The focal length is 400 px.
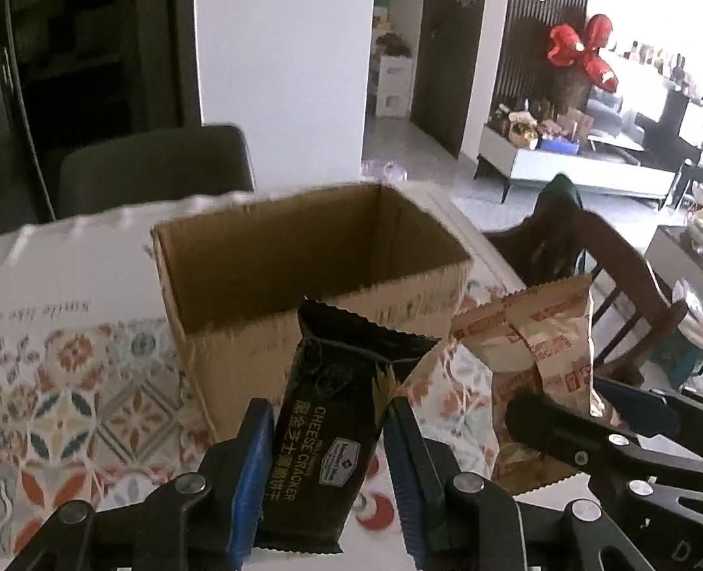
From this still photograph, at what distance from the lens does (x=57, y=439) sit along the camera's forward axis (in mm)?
293

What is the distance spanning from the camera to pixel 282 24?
110.3 centimetres

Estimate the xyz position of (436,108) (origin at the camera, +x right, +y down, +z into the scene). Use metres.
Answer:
(0.708, -1.452, 3.015)

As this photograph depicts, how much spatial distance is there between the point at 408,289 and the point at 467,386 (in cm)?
17.2

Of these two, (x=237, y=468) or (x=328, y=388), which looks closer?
(x=237, y=468)

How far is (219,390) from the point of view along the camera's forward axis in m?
0.258

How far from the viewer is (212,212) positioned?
12.94 inches

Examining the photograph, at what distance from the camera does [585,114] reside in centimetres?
219.8

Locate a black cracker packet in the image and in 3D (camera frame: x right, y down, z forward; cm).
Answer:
(333,431), at (-0.5, 4.2, 11.0)

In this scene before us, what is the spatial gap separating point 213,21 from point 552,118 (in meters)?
2.160

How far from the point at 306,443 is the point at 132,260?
1.672ft

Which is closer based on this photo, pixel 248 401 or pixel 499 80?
pixel 248 401

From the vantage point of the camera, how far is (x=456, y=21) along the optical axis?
2467mm

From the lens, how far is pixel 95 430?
12.26 inches

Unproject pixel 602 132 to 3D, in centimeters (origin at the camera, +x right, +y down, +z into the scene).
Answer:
(191.8, -118.3, 246.5)

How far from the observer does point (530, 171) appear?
217.3cm

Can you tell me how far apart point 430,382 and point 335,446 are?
0.996 feet

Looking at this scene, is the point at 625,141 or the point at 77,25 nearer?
the point at 77,25
